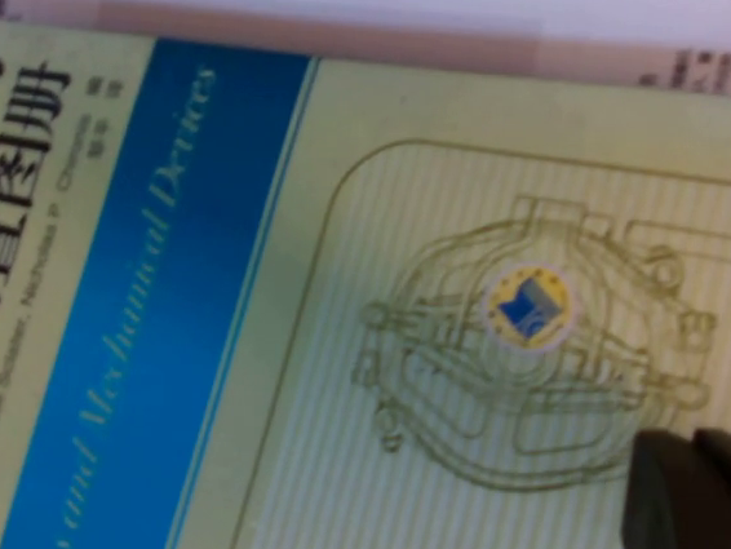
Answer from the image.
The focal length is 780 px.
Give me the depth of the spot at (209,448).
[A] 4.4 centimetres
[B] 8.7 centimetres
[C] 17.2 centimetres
[C]
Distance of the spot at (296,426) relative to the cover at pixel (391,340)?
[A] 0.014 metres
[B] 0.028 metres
[B]
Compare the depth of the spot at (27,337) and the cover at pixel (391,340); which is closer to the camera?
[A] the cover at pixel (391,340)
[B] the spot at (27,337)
[A]
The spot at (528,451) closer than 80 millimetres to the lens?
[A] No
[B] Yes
[A]
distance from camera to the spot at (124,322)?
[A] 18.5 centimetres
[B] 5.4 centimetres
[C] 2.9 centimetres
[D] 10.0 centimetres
[A]
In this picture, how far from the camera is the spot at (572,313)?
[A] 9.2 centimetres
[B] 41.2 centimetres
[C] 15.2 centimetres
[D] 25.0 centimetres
[C]
